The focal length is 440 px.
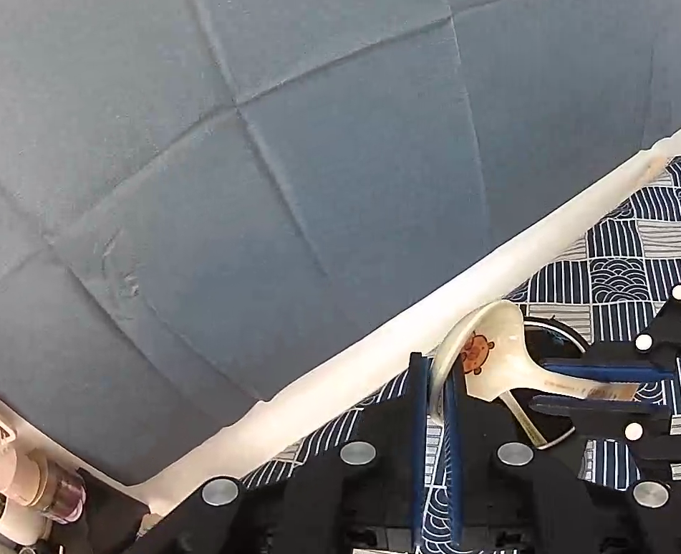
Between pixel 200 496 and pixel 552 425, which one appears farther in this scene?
pixel 552 425

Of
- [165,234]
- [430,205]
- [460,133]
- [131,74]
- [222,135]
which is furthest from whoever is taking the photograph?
[430,205]

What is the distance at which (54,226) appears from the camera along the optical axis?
1.004 ft

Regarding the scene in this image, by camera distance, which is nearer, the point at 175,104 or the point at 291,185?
the point at 175,104

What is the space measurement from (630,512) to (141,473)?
1.882ft

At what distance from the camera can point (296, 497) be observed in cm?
7.2

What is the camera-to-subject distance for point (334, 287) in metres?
0.462

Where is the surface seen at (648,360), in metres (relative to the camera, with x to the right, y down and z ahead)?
(0.121, 0.036, 0.143)

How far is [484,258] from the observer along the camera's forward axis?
546 mm

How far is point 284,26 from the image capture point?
0.300 meters

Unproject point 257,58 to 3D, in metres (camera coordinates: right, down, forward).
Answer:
(-0.070, -0.164, 0.307)

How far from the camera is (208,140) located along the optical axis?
1.071 feet

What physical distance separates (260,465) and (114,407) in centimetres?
17.3

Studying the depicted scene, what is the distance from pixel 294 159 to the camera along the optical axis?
364mm

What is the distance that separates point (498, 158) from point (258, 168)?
0.269 meters

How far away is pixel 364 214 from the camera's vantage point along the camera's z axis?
1.398ft

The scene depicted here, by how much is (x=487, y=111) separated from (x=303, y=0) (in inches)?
8.87

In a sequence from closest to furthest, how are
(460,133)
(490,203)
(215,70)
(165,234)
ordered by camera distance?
(215,70) → (165,234) → (460,133) → (490,203)

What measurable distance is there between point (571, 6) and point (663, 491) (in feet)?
1.668

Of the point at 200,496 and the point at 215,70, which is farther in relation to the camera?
the point at 215,70

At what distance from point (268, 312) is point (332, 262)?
0.082 meters

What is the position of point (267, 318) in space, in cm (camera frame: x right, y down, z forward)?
(-7.5, 4.2, 44.6)

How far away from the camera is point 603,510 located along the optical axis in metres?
0.060
